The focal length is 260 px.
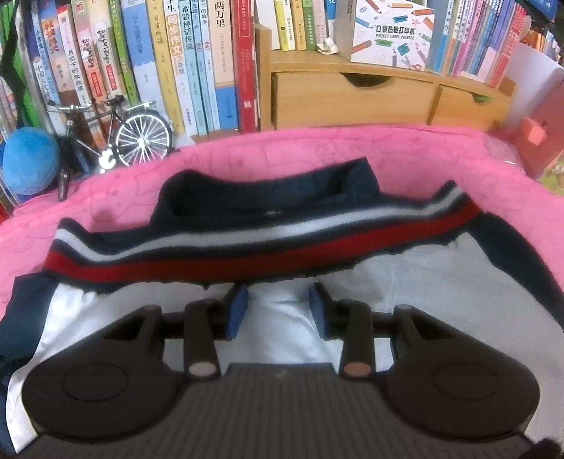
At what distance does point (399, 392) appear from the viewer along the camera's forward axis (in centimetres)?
5.1

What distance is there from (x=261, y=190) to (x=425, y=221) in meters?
0.12

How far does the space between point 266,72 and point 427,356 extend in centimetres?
26.7

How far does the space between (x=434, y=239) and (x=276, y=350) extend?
4.73 inches

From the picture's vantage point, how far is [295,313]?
0.14m

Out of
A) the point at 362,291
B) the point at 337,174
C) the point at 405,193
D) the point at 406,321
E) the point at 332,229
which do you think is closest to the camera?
the point at 406,321

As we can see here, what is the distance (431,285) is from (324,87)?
0.23 metres

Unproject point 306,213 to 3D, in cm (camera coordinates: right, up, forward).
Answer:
(1.6, 1.0, 17.1)

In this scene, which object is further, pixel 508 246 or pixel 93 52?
pixel 93 52

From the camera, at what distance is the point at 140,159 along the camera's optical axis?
9.57 inches

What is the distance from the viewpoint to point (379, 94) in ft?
0.90

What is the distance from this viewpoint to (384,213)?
0.547ft

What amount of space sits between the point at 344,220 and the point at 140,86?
0.26m

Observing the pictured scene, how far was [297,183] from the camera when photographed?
189 millimetres

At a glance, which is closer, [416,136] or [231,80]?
[231,80]

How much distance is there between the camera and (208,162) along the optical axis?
0.25 metres

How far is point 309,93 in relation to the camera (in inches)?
10.00

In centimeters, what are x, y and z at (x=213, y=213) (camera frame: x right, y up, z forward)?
(-4.7, 1.1, 17.5)

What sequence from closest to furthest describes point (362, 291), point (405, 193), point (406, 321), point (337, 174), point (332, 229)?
point (406, 321), point (362, 291), point (332, 229), point (337, 174), point (405, 193)

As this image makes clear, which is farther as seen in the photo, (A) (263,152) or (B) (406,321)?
(A) (263,152)

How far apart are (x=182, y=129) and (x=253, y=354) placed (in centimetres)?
26.6

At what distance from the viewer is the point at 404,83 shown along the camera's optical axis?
267 millimetres

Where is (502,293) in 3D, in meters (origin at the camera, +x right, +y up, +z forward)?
(0.129, -0.038, 0.112)
